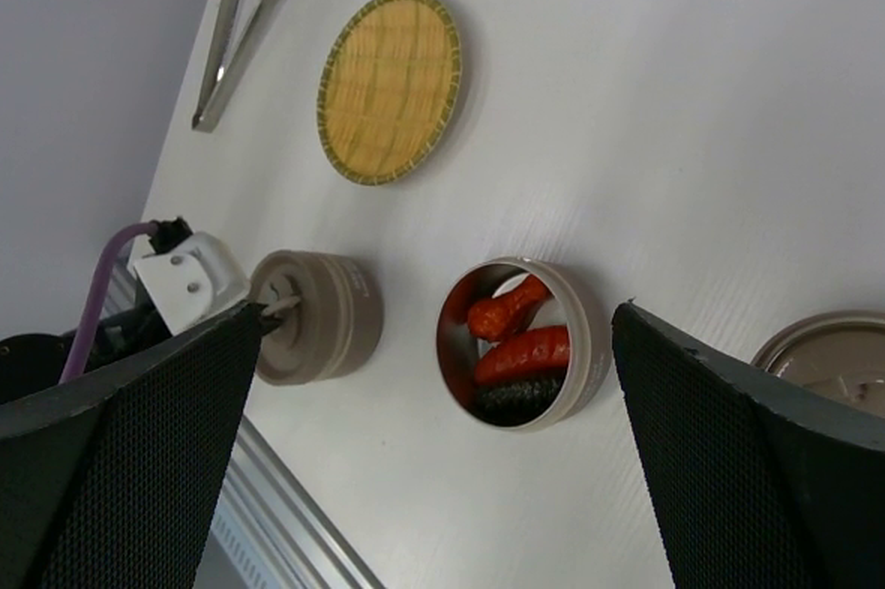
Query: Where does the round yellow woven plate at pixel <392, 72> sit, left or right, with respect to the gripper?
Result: From what I can see, left.
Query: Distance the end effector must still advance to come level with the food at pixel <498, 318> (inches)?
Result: I'd say 5.5 in.
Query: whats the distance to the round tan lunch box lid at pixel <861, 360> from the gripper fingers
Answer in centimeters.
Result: 27.0 cm from the fingertips.
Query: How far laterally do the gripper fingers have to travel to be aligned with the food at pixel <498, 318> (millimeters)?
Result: 40 mm right.
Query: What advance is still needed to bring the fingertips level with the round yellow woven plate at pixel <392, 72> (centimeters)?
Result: I'd say 38.3 cm.
